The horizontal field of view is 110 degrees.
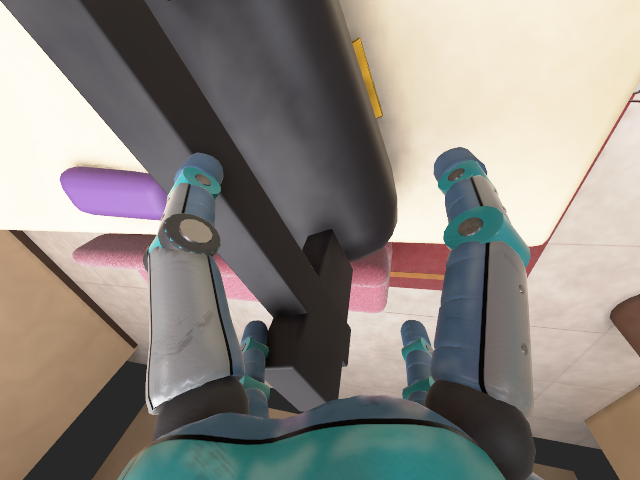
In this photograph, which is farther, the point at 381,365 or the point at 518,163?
the point at 381,365

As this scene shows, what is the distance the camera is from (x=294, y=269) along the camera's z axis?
14.7 cm

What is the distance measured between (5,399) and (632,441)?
524.5 centimetres

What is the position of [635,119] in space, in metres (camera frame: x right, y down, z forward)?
(1.196, -0.457, 0.854)

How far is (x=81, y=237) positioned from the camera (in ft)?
6.49

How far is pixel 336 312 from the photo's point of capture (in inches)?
7.38

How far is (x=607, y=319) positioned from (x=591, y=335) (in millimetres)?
173

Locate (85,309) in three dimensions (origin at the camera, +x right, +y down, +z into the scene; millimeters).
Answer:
(-2705, 802, 2599)

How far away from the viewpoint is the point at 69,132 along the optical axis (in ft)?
1.40

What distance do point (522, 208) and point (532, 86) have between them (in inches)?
6.57

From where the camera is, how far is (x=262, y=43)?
0.16 meters

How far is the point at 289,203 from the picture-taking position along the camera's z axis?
225 millimetres

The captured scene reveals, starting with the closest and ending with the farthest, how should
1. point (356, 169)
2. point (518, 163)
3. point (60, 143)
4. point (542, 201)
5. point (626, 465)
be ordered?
1. point (356, 169)
2. point (518, 163)
3. point (542, 201)
4. point (60, 143)
5. point (626, 465)

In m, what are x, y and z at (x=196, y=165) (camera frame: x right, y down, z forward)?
(-0.046, -0.028, 0.084)

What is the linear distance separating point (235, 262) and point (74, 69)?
0.10 metres

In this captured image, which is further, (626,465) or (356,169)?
(626,465)

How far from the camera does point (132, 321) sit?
277.9 cm

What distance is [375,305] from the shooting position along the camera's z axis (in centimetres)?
100.3

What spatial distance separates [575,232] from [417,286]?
2.690 ft

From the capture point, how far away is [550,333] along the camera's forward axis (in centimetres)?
156.0

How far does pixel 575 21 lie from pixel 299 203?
13.35 inches

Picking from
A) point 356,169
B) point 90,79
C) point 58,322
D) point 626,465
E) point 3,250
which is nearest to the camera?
point 90,79

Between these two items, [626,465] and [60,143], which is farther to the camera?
[626,465]
